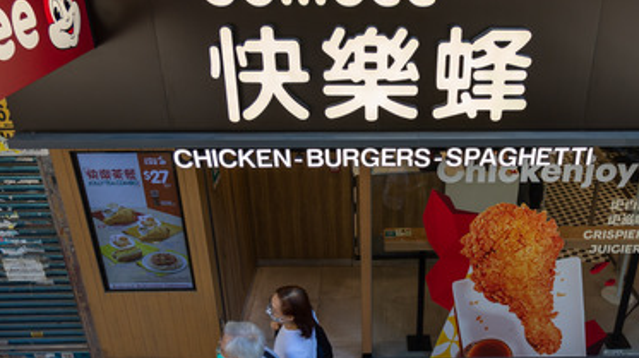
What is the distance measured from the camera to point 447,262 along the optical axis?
621cm

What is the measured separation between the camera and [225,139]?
202 inches

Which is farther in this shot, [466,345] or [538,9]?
[466,345]

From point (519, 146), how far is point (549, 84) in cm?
52

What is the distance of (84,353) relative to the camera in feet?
22.9

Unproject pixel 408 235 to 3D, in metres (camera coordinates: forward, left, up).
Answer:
(6.13, -0.89, -0.56)

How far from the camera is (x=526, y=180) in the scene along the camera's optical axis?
5.61 m

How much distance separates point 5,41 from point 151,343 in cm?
370

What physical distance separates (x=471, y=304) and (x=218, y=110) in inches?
123

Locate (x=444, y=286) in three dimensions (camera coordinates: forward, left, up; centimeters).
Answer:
(632, -129, -111)

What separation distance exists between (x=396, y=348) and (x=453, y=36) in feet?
11.3

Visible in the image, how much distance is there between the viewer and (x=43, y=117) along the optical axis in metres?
5.25

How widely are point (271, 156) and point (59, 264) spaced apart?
2774mm

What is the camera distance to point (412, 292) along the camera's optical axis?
6.50 m

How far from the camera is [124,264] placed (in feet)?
19.9

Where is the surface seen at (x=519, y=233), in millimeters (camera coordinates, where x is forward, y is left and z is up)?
(5858, -1925, -524)

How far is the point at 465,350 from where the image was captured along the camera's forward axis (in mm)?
6347

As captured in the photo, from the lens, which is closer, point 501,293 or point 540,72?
point 540,72

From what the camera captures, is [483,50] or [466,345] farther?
[466,345]

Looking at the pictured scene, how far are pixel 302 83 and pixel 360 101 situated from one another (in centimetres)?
47

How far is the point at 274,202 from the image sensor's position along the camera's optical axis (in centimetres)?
815
